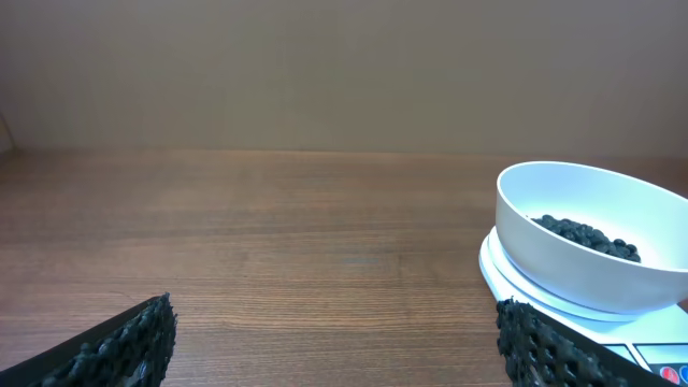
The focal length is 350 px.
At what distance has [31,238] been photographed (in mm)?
380

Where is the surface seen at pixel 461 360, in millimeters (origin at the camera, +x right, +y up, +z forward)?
(91, -130, 271)

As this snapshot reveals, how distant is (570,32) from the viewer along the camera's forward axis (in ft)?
1.758

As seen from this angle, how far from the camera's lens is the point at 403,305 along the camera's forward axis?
1.043 ft

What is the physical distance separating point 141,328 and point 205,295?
0.853ft

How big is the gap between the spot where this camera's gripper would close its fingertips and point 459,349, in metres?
0.226

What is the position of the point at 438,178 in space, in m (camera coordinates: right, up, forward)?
(0.144, 0.024, 0.543)

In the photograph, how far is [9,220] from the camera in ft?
1.331

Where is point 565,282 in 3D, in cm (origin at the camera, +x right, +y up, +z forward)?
(16.4, -6.5, 25.7)

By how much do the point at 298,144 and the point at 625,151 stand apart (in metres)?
0.608

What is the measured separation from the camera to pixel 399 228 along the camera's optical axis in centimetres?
42.3

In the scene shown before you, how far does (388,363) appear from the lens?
0.267 metres

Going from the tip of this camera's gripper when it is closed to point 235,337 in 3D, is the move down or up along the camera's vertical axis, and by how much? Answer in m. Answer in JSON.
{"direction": "down", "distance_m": 0.082}

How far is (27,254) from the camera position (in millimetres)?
357

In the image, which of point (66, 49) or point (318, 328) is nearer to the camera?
point (318, 328)

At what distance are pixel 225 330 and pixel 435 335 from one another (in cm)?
17.5

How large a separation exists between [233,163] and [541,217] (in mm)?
439

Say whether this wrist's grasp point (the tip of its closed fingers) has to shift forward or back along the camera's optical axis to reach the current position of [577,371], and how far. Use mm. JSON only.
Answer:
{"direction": "back", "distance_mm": 27}

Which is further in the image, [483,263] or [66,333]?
[483,263]

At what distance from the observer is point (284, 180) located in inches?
20.47

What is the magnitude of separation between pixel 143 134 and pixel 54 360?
0.628 meters

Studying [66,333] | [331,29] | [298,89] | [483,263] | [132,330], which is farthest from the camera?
[298,89]

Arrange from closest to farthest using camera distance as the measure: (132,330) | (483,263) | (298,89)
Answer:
1. (132,330)
2. (483,263)
3. (298,89)

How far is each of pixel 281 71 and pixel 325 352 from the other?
1.420 ft

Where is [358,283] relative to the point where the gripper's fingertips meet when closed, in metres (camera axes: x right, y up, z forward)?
(0.014, -0.053, 0.245)

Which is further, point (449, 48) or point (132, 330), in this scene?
point (449, 48)

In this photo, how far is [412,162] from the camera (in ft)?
1.940
